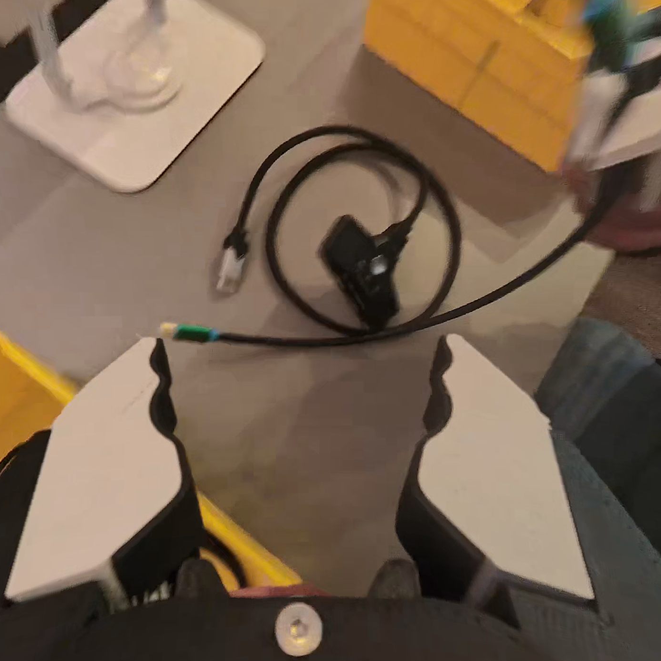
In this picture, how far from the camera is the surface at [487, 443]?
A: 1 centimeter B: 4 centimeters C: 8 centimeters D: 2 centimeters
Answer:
C
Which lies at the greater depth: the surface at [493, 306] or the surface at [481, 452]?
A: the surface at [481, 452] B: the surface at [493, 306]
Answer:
B
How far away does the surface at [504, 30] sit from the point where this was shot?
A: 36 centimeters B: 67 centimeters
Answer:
A
